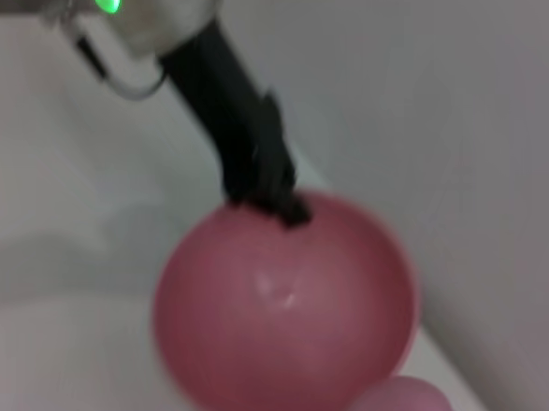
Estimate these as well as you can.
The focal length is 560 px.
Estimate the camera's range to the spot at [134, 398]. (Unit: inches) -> 15.7 in.
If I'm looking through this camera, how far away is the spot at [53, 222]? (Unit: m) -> 0.480 m.
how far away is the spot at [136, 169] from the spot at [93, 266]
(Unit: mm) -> 121 mm.
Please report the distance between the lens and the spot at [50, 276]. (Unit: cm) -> 44.7 cm.
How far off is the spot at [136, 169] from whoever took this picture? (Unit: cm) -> 54.7 cm.
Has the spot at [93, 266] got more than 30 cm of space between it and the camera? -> Yes.
